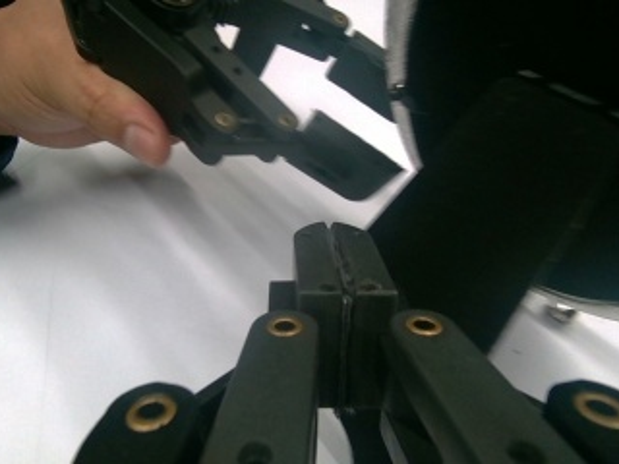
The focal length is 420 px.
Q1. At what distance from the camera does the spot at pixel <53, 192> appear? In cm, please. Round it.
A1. The depth is 23 centimeters.

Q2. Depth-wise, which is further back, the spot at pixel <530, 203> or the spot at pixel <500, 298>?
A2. The spot at pixel <530, 203> lies farther out.

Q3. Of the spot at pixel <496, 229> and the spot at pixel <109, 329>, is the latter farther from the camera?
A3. yes

